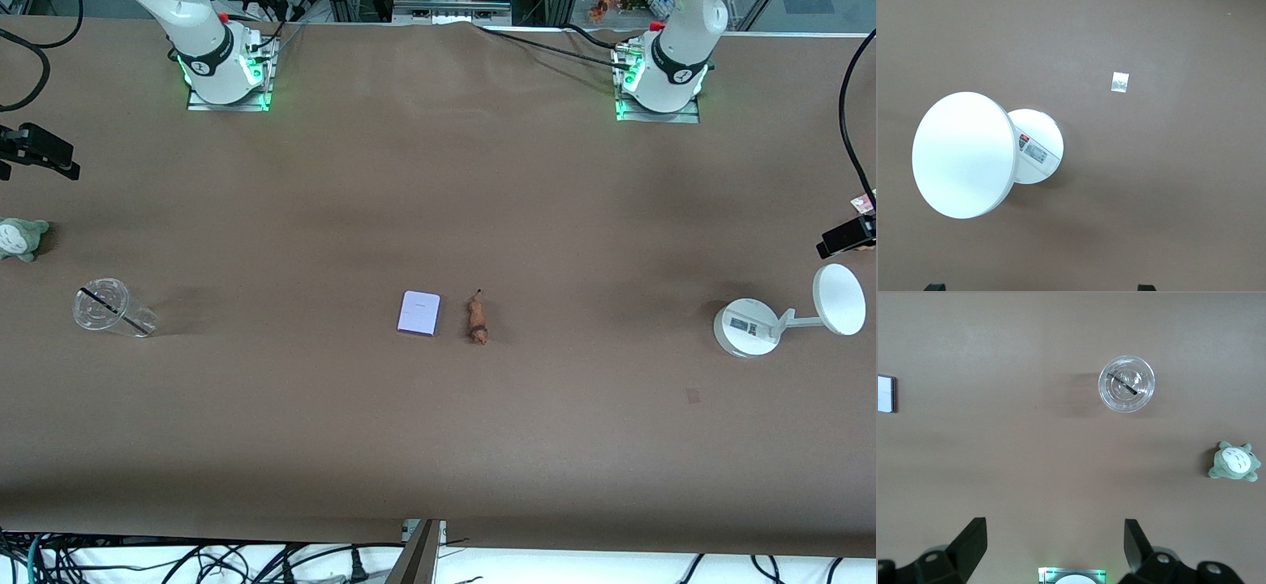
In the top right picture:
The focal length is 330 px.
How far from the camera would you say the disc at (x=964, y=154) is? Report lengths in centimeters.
28.7 centimeters
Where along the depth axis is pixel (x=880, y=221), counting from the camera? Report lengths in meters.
0.552 meters
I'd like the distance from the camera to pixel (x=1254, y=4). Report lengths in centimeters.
51.5 centimeters
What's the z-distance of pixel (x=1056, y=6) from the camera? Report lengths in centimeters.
51.4 centimeters
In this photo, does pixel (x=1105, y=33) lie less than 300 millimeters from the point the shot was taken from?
No
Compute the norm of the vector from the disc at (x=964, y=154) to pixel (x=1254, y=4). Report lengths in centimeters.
49.1 centimeters
